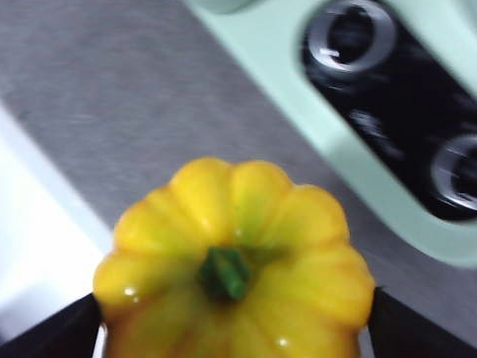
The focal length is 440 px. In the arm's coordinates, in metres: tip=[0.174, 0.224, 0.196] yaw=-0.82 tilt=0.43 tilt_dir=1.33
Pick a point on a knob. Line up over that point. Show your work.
Knob: at (353, 32)
Where the gripper would land: (236, 305)
Offset right in the picture ≈ 0.032 m
Offset up in the picture ≈ 0.106 m
Picture right, in the arm's axes = (cos(yaw), sin(yaw)) = (cos(-0.82), sin(-0.82)) = (0.682, -0.731)
Picture up, in the arm's axes = (-sin(yaw), cos(yaw)) = (0.731, 0.682)
Move = offset right × picture right + offset up × picture up = 0.032 × (0.682, -0.731) + 0.106 × (0.731, 0.682) = (0.099, 0.049) m
New position = tip + move = (0.174, 0.224) + (0.099, 0.049) = (0.273, 0.273) m
Length of the move = √(0.099² + 0.049²) = 0.110 m
Lined up to begin with (within 0.02 m)? 0.110 ≥ 0.02, so no
